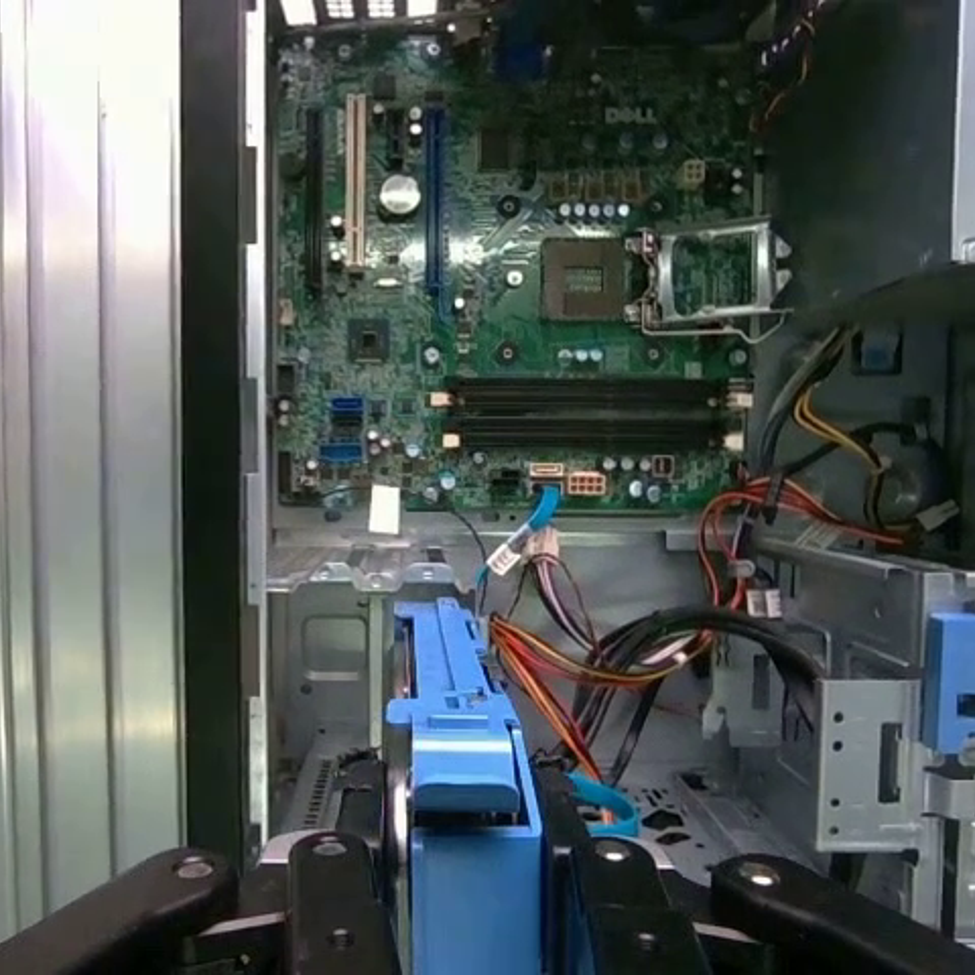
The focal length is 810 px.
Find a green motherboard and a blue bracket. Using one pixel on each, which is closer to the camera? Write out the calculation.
Green motherboard: pixel (464, 356), depth ≈ 41.5 cm
Blue bracket: pixel (478, 831), depth ≈ 12.1 cm
Comparison: 12.1 < 41.5
Answer: blue bracket
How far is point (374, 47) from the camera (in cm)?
40.8
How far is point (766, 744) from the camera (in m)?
0.378
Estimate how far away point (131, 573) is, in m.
0.443
